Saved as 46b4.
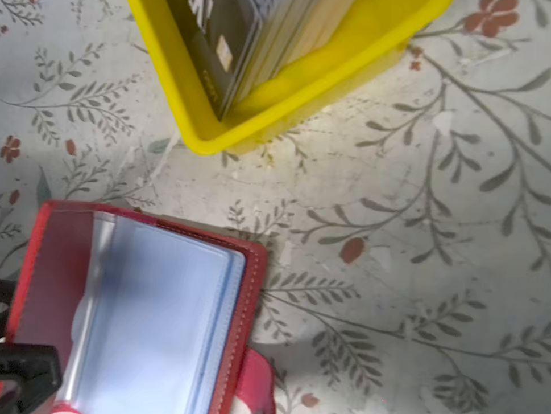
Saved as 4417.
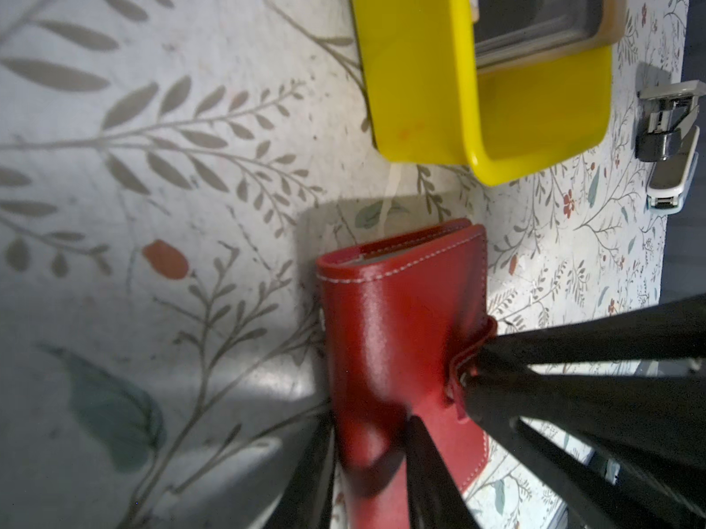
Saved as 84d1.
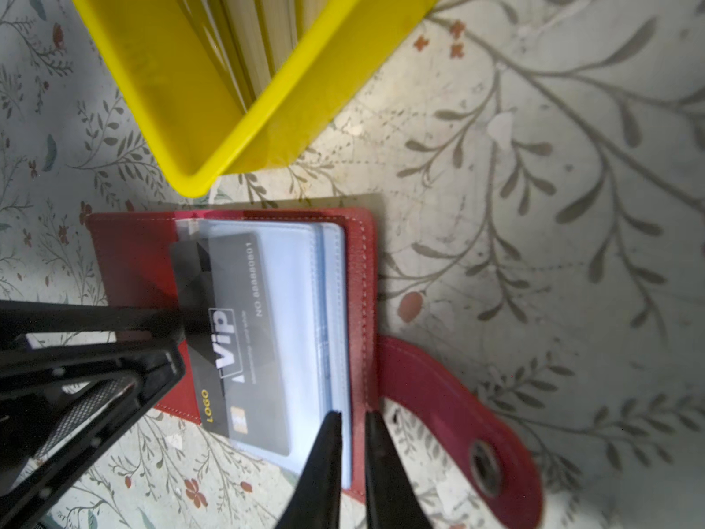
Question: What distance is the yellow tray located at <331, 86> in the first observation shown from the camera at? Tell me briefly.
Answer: Somewhere near 5.5 inches.

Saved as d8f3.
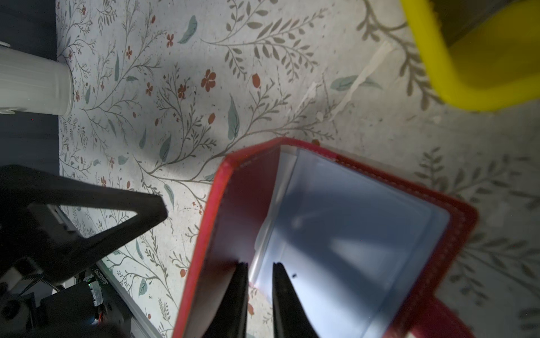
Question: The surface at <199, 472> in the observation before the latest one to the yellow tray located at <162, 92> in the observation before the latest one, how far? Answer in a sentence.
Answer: I'd say 7.1 inches.

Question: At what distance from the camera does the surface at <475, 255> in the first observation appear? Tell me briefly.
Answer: 6.2 inches or so.

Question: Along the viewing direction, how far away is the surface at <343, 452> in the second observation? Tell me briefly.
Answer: Depth: 3.3 inches.

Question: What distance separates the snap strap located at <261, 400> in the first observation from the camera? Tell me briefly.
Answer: Somewhere near 6.1 inches.

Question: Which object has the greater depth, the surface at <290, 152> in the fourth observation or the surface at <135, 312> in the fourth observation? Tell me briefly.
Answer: Looks like the surface at <135, 312> in the fourth observation.

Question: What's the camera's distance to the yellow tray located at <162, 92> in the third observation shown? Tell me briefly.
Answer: About 3.5 inches from the camera.

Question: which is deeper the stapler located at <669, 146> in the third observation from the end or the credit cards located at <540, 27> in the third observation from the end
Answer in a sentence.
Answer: The stapler is the farther one.

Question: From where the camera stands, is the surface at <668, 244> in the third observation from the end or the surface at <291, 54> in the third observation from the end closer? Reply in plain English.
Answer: Closer: the surface at <291, 54> in the third observation from the end

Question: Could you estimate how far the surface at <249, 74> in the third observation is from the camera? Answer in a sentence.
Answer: The depth is 4.3 inches.

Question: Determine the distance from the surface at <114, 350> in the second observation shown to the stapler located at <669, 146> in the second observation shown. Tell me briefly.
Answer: Best guess: 16.1 inches.

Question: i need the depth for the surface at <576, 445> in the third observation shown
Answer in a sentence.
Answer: It's about 3.3 inches away.

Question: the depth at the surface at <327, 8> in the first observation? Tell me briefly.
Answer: About 6.3 inches.

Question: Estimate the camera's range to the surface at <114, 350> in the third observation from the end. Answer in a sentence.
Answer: That's 2.5 inches.

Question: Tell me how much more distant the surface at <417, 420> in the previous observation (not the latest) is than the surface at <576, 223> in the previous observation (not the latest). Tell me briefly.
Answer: About 1.2 inches.

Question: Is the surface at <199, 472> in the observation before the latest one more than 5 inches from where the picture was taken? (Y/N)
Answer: Y.

